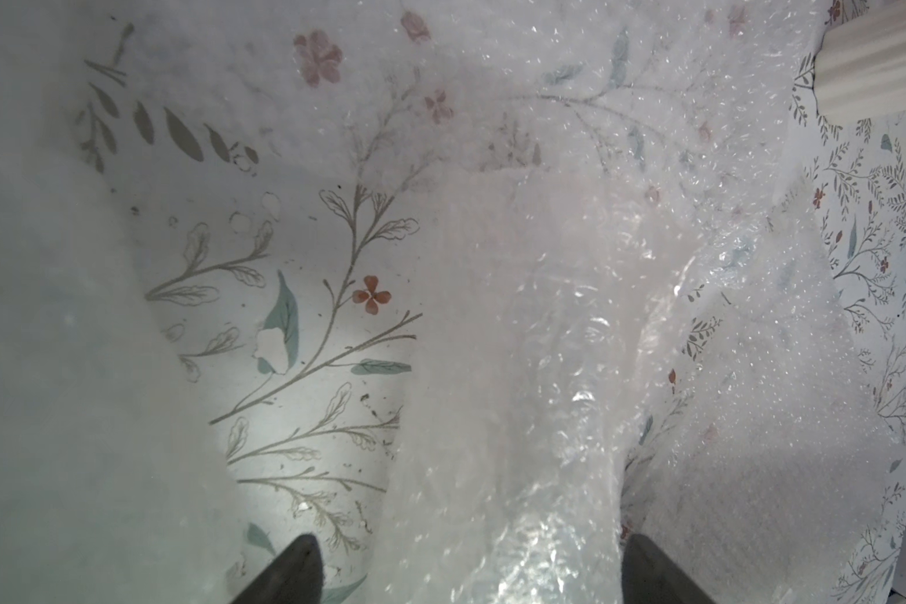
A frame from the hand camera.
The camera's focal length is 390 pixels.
Operator: What planar move lines the claw up with the cream ribbed vase at (888, 79), no forward motion (centimetres)? A rough figure will do. Spell it out.
Robot: twenty-four centimetres right, eleven centimetres up
Operator: Please report the distance between the lens and the cream ribbed vase at (888, 79). Give it in centimetres. A rough figure will do. Spell it out.
Robot: twenty-three centimetres
